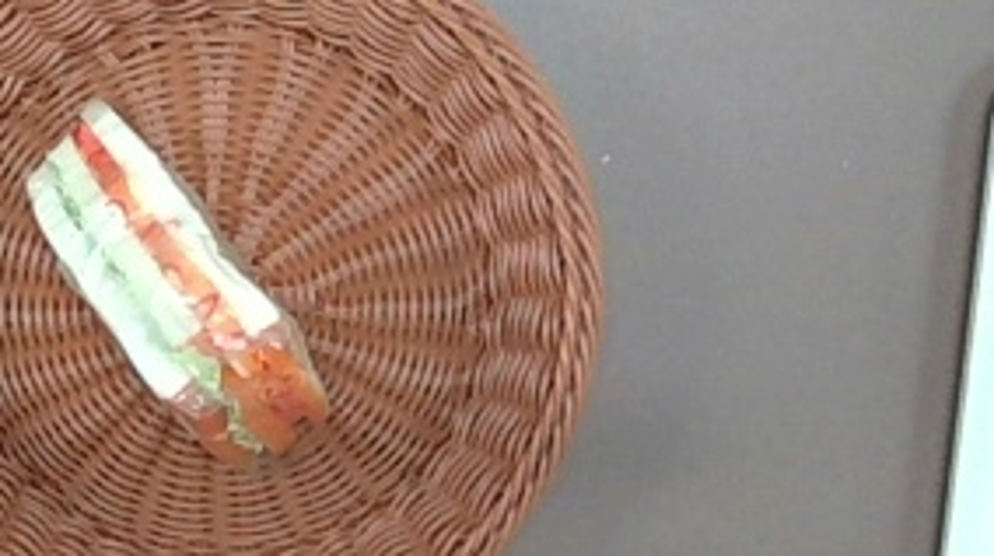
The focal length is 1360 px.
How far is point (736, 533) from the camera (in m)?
0.589
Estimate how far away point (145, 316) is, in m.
0.449
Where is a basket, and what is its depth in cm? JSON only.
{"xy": [428, 470], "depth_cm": 55.9}
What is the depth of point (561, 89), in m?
0.551
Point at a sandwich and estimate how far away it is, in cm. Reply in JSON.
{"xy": [173, 281], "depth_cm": 45.0}
